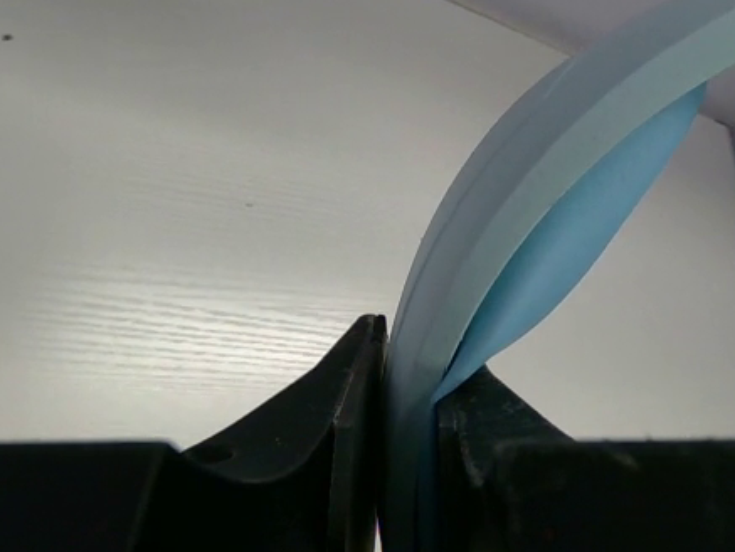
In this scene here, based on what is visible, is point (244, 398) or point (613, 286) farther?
point (613, 286)

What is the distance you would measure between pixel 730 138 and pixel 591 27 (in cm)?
31.5

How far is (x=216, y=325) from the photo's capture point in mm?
404

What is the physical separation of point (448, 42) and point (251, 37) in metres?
0.193

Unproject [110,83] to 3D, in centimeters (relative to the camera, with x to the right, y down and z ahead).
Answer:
(-15.4, -11.7, 41.0)

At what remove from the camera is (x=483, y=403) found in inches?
3.63

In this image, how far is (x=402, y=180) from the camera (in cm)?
50.8

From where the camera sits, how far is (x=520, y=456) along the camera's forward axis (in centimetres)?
3.3

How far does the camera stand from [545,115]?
0.311ft

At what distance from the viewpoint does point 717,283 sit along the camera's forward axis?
0.708 meters

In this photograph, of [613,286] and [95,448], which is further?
[613,286]

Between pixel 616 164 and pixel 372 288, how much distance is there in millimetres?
372

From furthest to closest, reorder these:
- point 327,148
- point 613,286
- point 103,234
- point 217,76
point 613,286 → point 327,148 → point 217,76 → point 103,234

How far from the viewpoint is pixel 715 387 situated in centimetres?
65.2

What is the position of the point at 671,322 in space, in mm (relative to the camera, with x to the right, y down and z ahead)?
(310, 47, 643)

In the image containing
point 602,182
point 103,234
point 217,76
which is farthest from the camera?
point 217,76

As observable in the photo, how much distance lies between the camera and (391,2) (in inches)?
21.96

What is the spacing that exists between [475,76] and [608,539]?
596 millimetres

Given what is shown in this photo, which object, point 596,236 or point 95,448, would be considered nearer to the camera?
point 95,448

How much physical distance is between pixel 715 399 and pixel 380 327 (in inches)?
24.74

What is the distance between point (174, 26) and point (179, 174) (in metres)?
0.106

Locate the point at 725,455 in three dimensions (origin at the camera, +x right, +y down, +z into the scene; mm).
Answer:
(18, 9, 31)

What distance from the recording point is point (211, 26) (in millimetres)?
458
